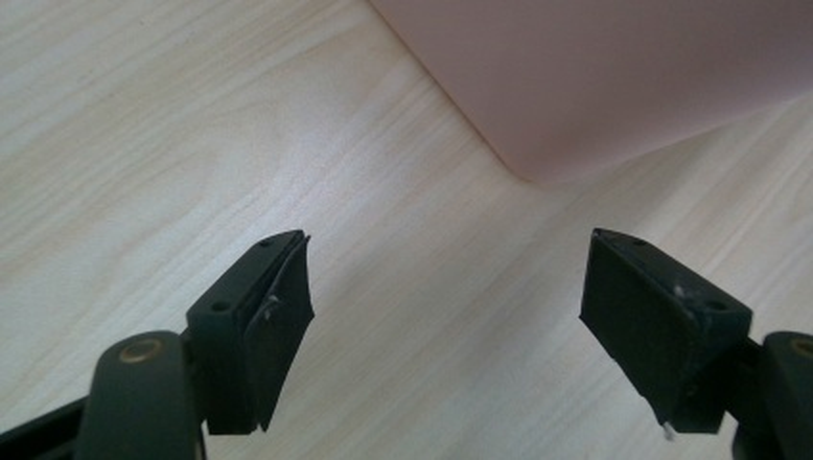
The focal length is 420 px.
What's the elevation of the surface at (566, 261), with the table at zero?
about 0.000 m
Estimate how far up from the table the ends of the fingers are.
about 0.051 m
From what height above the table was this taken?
about 0.162 m
